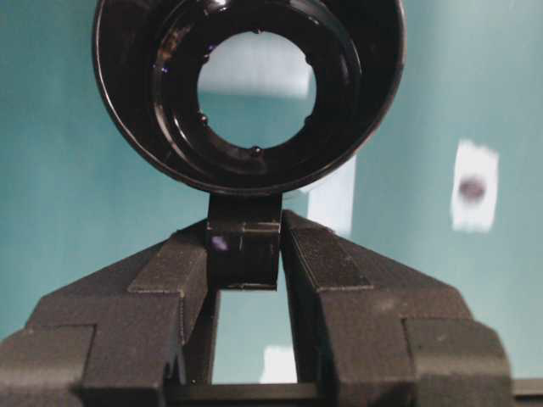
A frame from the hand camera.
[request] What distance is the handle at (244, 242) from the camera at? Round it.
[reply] 5 inches.
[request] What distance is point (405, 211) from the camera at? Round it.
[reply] 9 inches.
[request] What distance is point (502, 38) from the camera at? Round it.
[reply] 9 inches.
